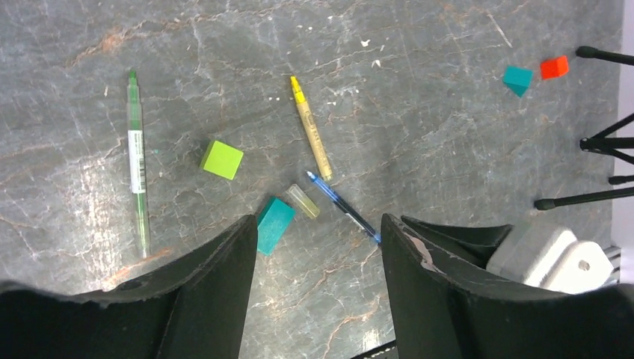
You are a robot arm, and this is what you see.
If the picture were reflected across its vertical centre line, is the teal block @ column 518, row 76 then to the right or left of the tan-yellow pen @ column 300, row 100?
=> left
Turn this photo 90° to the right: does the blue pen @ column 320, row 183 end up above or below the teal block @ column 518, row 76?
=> above
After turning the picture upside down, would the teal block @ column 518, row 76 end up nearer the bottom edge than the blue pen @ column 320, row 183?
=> yes
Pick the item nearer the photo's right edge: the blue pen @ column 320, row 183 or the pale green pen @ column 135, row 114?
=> the blue pen
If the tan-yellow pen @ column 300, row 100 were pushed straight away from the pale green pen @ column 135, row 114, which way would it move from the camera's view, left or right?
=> right
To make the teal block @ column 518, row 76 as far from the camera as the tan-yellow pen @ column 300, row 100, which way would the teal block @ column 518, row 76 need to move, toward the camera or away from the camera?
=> toward the camera
